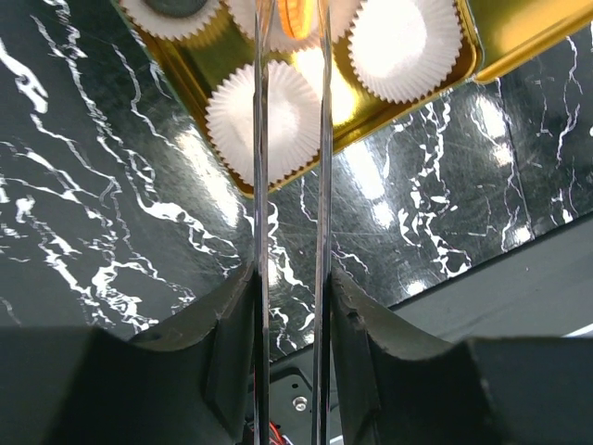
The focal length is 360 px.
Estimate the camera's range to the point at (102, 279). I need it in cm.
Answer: 29.8 centimetres
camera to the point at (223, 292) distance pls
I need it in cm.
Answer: 10.7 centimetres
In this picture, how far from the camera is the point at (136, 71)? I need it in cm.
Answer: 24.3 centimetres
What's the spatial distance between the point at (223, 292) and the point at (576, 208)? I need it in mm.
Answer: 344 millimetres
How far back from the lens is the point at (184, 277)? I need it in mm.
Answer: 305 millimetres
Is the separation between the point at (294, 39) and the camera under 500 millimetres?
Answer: Yes
